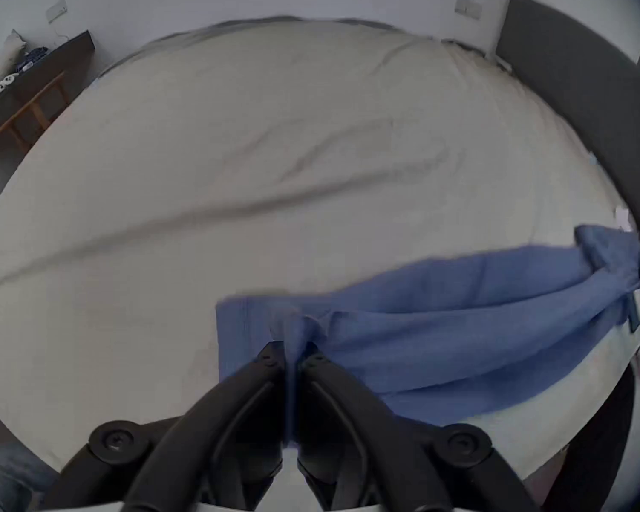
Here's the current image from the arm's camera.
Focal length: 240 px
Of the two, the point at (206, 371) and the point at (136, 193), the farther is the point at (136, 193).
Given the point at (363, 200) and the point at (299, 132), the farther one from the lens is the point at (299, 132).
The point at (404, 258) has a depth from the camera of 223mm.
